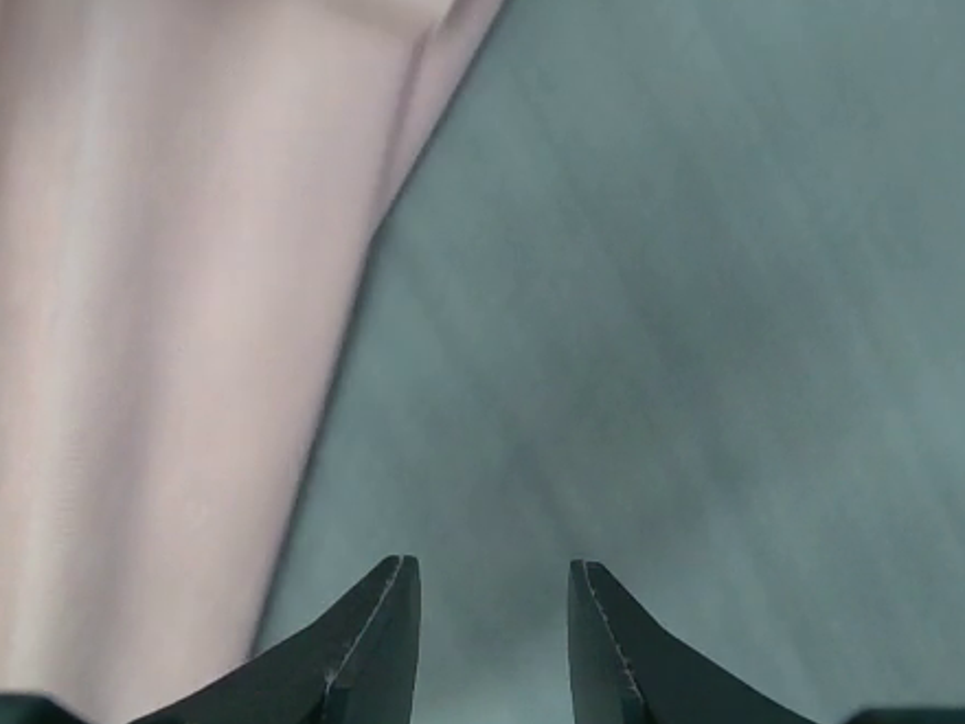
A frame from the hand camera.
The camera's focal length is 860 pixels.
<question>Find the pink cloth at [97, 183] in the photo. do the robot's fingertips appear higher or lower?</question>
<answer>lower</answer>
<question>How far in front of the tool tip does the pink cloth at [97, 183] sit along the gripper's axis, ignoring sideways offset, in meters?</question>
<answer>0.080 m</answer>
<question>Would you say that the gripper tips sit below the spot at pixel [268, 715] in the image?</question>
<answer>no</answer>
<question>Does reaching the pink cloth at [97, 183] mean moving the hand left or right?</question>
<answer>left</answer>
